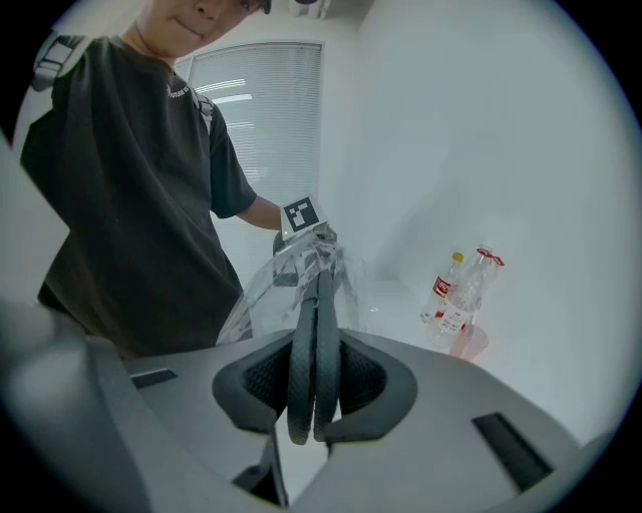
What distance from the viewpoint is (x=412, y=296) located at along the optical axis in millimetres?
530

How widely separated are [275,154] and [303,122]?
1.131 feet

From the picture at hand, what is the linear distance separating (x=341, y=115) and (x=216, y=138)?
3.703 ft

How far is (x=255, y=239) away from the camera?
1.40 metres

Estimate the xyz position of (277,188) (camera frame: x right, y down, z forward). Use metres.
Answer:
(-0.369, -0.573, 1.220)

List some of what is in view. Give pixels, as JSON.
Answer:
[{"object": "crumpled bag", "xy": [266, 291]}, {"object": "footwear", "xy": [312, 342]}]

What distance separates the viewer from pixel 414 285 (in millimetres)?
524

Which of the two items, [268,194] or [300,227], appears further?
[268,194]

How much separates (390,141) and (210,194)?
73.8 cm

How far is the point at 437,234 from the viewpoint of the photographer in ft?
1.33

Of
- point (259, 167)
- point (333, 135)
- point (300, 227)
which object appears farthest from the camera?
point (259, 167)

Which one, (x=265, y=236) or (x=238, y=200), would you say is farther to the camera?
(x=265, y=236)

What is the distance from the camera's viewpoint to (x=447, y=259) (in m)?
0.37

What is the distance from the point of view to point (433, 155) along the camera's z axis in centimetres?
36.6

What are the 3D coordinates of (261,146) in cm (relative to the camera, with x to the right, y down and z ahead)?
(-49.6, -91.6, 107.2)

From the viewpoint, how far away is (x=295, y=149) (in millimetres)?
1069

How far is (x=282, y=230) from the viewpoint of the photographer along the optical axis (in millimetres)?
268

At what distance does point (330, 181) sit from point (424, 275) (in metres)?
0.97
